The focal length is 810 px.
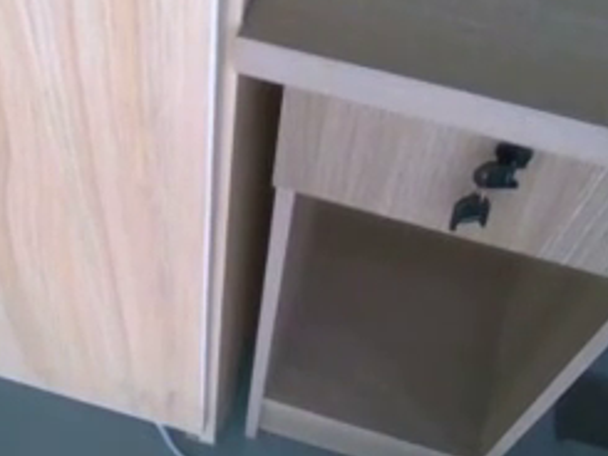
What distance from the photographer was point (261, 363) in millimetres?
838

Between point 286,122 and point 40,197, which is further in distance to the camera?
point 40,197

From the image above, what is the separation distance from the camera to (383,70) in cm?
46.3

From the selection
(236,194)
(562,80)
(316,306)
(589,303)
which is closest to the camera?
(562,80)

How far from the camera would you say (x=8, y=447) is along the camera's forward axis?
0.98 m

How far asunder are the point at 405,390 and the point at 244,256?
1.114 ft

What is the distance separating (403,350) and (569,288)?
0.876 feet

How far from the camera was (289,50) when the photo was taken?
0.47 m

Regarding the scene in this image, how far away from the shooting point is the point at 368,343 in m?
0.98

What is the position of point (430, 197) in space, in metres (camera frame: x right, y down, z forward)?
(0.081, -0.018, 0.545)

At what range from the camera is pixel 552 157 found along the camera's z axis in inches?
19.31

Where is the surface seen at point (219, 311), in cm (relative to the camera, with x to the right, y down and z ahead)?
(-7.6, 7.6, 71.7)

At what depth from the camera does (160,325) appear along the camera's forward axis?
754 millimetres

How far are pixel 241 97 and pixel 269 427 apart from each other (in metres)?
0.58

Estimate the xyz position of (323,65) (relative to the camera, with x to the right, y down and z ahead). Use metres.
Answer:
(0.010, -0.090, 0.468)

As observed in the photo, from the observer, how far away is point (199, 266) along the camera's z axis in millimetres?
652

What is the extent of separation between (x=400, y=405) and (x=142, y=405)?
30.2 cm

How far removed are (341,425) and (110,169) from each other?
0.48 metres

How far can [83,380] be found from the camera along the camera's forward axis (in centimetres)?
93.0

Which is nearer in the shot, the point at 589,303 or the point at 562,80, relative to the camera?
the point at 562,80

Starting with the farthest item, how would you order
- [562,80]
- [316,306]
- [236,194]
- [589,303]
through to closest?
[316,306] → [589,303] → [236,194] → [562,80]

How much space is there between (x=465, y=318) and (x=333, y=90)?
0.60 meters

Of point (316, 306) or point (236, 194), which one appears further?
point (316, 306)
